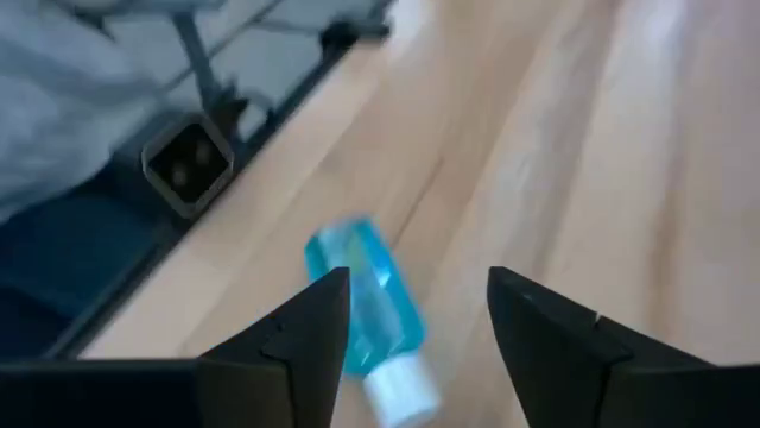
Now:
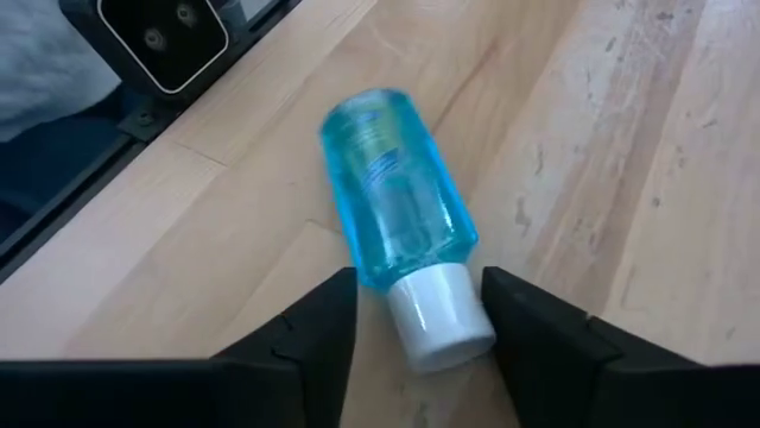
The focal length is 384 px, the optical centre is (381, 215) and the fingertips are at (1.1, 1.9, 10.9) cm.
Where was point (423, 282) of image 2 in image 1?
[388, 371]
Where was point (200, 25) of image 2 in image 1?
[211, 159]
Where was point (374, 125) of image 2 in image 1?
[342, 253]
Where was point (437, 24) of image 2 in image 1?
[397, 147]
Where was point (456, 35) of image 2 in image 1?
[412, 156]
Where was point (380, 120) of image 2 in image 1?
[346, 250]
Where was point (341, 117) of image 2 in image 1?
[318, 243]
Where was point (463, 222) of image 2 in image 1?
[417, 319]
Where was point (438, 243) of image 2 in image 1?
[396, 342]
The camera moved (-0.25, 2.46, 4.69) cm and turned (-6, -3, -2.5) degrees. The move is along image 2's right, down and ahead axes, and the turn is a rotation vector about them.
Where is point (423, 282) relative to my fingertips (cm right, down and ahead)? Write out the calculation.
Match in image 1: (388, 371)
Lens distortion: small
Without the rotation = (388, 371) rotated by (6, 3, 2.5) degrees = (402, 327)
Shift in y = 327 - 282 = 45 px
Pixels from centre = 327 - 215 = 112 px
Depth = (focal length × move down - pixels from centre × move ahead) / shift = (384 × 2.46 - 112 × 4.69) / 45 = (944.64 - 525.28) / 45 = 419.36 / 45 = 9.3 cm
Right of the camera = (x - centre x) × depth / focal length = (423 - 381) × 9.3 / 384 = 1.0 cm
Down from the camera = (y - centre y) × depth / focal length = (282 - 215) × 9.3 / 384 = 1.6 cm
Offset = (right, down, depth) - fingertips = (1.0, 1.6, 9.3) - (1.1, 1.9, 10.9) = (-0.1, -0.3, -1.6) cm
Between the fingers? yes
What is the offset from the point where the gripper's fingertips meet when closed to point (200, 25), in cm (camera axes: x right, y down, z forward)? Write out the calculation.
Match in image 1: (211, 159)
Lens distortion: small
Without the rotation = (211, 159) rotated by (6, 3, 2.5) degrees = (235, 112)
Shift in y = 112 - 25 = 87 px
Pixels from centre = 112 - 215 = -103 px
Depth = (focal length × move down - pixels from centre × move ahead) / shift = (384 × 2.46 - (-103) × 4.69) / 87 = (944.64 - (-483.07)) / 87 = 1427.71 / 87 = 16.4 cm
Right of the camera ≈ -7.9 cm
Down from the camera ≈ -8.2 cm
Offset = (right, down, depth) - fingertips = (-7.9, -8.2, 16.4) - (1.1, 1.9, 10.9) = (-9.0, -10.1, 5.5) cm
Between the fingers? no
